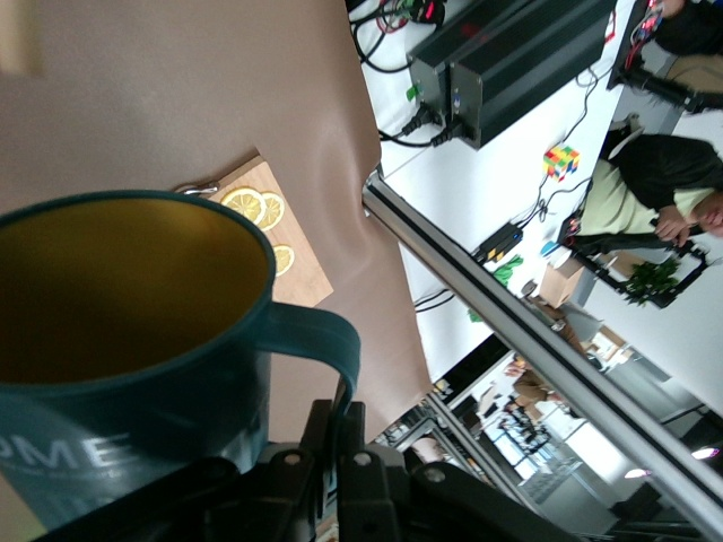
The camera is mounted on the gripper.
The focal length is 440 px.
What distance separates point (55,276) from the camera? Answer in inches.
5.4 inches
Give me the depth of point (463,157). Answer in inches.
31.9 inches
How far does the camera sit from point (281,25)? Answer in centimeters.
43.3 centimeters
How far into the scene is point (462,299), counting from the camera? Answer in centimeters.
56.3 centimeters
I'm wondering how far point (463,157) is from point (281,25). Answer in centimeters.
46.3 centimeters
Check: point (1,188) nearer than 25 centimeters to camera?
no
